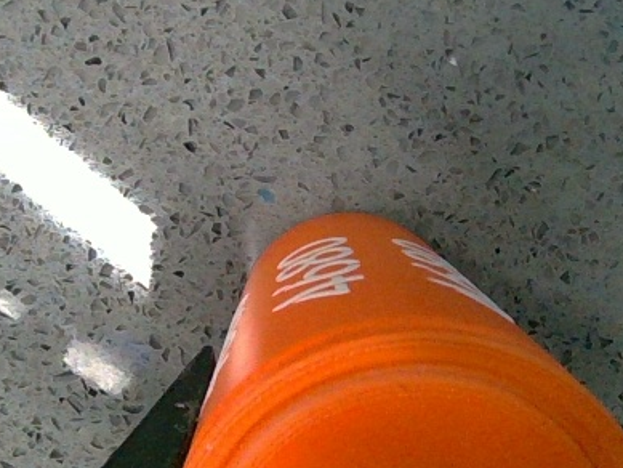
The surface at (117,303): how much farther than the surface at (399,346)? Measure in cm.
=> Approximately 7 cm.
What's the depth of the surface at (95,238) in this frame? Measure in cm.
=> Its depth is about 13 cm.
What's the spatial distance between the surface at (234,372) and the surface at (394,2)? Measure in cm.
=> It's about 9 cm.
